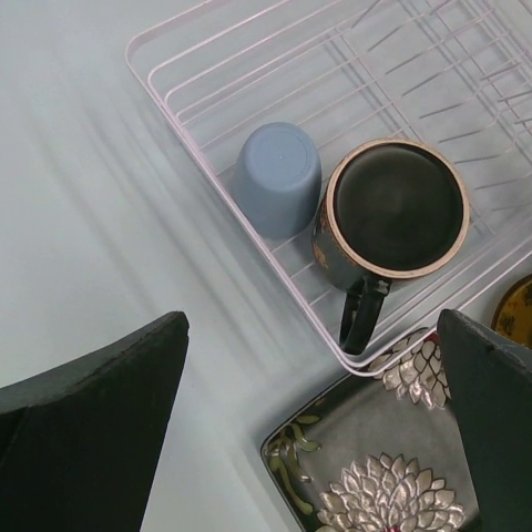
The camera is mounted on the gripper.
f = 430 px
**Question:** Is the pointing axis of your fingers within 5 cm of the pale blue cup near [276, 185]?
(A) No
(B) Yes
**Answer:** (A)

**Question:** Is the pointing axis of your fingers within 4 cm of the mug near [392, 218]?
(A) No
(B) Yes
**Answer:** (A)

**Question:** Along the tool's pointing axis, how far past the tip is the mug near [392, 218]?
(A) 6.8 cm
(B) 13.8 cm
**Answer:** (B)

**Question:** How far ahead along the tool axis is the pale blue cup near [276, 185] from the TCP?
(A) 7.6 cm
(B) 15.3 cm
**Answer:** (B)

